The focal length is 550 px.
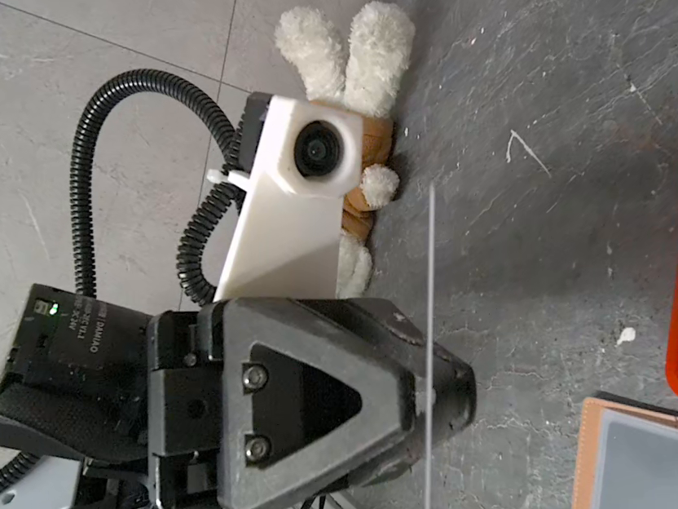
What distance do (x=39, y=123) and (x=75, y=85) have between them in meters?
0.059

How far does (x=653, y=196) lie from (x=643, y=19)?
111 mm

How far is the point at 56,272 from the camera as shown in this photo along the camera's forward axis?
70.6 cm

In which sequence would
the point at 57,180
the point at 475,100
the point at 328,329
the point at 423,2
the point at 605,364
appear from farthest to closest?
1. the point at 57,180
2. the point at 423,2
3. the point at 475,100
4. the point at 605,364
5. the point at 328,329

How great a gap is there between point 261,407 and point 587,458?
0.675 feet

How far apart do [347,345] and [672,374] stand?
0.154 meters

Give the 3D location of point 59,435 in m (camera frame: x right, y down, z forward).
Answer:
(-0.108, 0.068, 0.234)

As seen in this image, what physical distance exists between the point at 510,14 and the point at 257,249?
360 mm

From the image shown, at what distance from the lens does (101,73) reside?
2.421ft

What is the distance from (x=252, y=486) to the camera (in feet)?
0.558

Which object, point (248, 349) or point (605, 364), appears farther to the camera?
point (605, 364)

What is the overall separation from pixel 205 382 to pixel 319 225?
6.7cm

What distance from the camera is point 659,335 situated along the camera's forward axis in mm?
265

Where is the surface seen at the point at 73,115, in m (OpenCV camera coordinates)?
(-0.307, -0.153, 0.726)

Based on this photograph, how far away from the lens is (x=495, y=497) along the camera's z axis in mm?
362

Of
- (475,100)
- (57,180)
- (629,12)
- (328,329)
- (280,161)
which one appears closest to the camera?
(328,329)

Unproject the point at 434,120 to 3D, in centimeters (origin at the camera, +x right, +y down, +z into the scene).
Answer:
(10.1, -12.7, 55.9)

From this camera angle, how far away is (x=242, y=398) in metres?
0.182

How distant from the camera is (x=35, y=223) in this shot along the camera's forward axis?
70.3 cm

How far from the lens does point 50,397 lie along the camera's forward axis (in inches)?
9.28

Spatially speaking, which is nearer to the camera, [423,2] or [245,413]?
[245,413]

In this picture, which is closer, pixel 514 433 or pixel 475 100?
pixel 514 433

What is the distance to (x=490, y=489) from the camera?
0.368 meters
